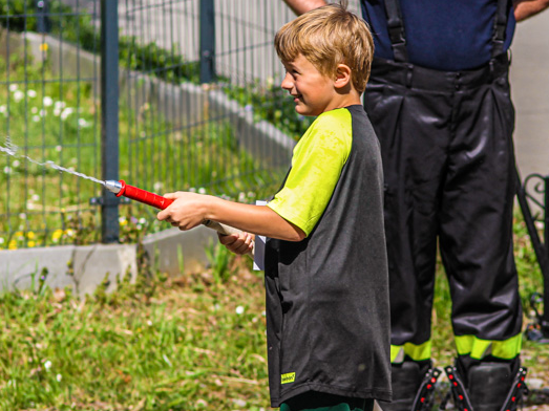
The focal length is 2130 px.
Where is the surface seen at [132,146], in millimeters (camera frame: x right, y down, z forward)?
(-848, -355, 12763)

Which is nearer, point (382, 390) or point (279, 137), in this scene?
point (382, 390)

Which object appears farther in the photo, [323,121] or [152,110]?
[152,110]

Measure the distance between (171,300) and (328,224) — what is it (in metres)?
5.69

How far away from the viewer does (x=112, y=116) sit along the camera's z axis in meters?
10.9

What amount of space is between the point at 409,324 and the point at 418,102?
0.85 meters

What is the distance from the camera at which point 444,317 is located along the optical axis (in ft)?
35.0

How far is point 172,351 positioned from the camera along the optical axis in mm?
9626

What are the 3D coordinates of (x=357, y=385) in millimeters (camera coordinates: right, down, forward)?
(209, 455, 5402)

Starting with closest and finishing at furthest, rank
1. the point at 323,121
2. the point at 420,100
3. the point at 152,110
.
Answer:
the point at 323,121
the point at 420,100
the point at 152,110

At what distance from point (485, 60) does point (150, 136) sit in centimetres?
447

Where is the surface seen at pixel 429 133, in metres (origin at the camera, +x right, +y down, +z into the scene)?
(0.53, -0.24, 7.23)

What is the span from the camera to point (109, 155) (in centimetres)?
1087

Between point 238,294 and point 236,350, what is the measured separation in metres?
1.38

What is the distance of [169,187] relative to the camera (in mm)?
11982

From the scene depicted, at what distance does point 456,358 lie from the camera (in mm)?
7793

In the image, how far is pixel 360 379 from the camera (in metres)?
5.41

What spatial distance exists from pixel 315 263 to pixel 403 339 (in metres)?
2.30

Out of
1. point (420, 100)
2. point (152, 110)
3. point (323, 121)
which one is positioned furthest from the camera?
point (152, 110)

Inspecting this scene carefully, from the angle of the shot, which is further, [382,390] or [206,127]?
[206,127]

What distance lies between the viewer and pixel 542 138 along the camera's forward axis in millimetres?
15940

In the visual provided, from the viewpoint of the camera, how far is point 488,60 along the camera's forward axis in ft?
23.7

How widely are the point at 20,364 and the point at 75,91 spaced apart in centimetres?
652
